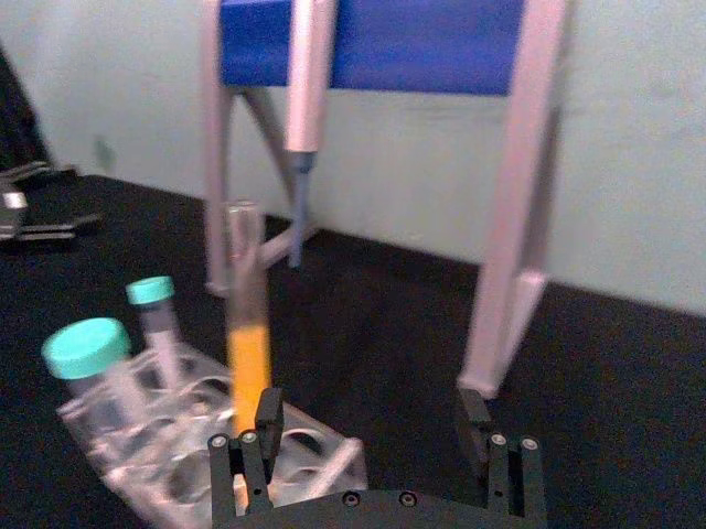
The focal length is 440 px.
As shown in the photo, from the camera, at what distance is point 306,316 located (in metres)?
0.420

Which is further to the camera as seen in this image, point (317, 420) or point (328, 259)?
point (328, 259)

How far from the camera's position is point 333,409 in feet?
1.064

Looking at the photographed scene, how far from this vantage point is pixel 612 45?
324mm

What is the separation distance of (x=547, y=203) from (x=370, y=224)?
0.220 metres

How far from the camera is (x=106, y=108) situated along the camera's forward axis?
0.724 m

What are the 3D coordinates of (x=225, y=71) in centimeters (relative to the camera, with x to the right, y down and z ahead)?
(-10.9, -17.0, 37.9)

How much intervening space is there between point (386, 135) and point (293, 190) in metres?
0.127

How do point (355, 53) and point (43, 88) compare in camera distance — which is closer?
point (355, 53)

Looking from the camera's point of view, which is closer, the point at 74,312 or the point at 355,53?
the point at 355,53

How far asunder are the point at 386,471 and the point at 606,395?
0.559 ft

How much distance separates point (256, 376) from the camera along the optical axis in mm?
228

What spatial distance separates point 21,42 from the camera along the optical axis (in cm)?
75.7

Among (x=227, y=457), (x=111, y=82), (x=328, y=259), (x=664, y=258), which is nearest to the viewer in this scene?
(x=227, y=457)

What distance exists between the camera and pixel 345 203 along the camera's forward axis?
1.765 ft

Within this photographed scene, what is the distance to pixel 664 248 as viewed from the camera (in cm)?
36.8

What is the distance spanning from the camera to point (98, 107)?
733 mm

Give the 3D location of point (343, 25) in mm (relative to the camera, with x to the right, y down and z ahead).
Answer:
(-5, -169, 305)

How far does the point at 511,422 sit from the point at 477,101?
27.8cm

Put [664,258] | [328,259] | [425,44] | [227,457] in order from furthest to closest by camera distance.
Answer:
[328,259] > [664,258] > [425,44] > [227,457]

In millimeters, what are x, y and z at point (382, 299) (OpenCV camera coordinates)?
(32, 34, 434)

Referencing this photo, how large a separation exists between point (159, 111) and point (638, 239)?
2.113 ft

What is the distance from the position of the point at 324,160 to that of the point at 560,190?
26.5 cm
